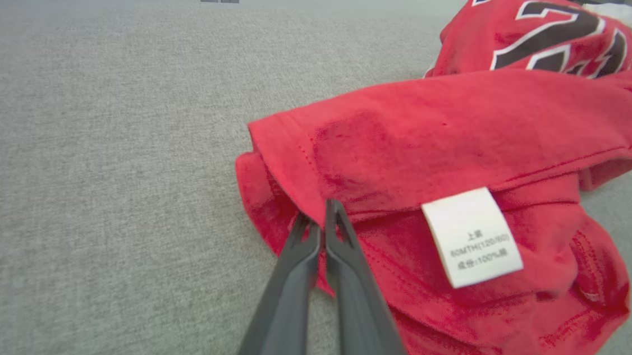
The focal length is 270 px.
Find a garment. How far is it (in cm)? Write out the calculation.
Pixel: (460, 146)
Endpoints: (253, 121), (584, 211)
Span in the image = √((584 - 253)² + (211 - 121)²) = 343 px
Physical span ≈ 14.2 cm
Distance = focal length · physical span / span in the image = 270 · 14.2 / 343 = 11.2 cm
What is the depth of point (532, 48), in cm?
12.6
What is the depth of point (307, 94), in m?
0.188
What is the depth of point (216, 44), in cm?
21.1
